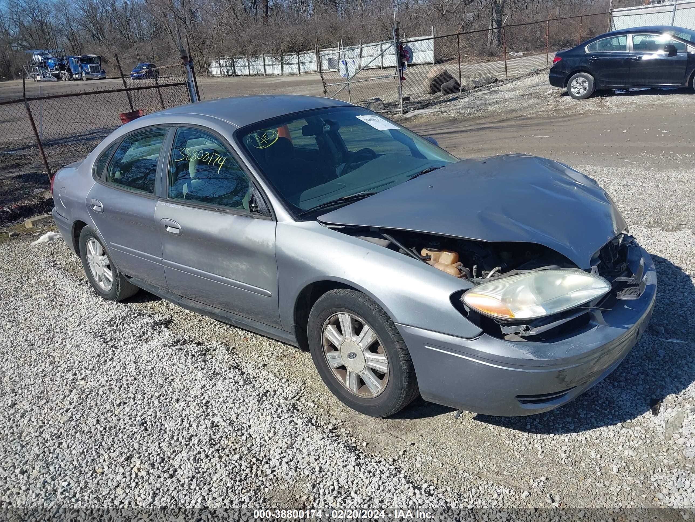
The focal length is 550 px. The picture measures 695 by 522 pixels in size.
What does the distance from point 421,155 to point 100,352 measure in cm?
291

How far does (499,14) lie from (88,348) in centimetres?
3791

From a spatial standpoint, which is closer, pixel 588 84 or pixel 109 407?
pixel 109 407

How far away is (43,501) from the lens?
2.84 metres

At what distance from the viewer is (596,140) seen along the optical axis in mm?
9945

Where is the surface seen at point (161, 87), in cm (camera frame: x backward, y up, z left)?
(-1205, 383, 409)

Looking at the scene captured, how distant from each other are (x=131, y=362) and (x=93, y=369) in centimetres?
27

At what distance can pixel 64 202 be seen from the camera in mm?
5188

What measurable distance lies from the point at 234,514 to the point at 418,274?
1.46 meters

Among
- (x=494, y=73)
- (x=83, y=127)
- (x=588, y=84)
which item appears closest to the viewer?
(x=588, y=84)

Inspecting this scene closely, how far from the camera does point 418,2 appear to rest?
144 feet

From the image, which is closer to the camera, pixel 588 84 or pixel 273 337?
pixel 273 337

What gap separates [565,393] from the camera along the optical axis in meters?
2.68

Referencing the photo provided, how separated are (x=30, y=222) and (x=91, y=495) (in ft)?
21.5

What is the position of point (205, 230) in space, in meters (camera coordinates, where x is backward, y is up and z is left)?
(-3.68, 0.21, 0.95)

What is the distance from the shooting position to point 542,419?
305cm

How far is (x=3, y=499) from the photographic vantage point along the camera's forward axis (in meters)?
2.88

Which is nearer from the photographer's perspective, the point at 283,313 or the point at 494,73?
the point at 283,313

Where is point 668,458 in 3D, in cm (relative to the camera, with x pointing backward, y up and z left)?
(-266, -96, -156)

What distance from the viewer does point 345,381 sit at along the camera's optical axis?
3.22 meters

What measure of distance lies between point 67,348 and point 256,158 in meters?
2.31

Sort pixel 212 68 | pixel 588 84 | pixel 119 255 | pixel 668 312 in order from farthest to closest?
1. pixel 212 68
2. pixel 588 84
3. pixel 119 255
4. pixel 668 312

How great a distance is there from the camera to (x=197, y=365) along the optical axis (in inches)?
155
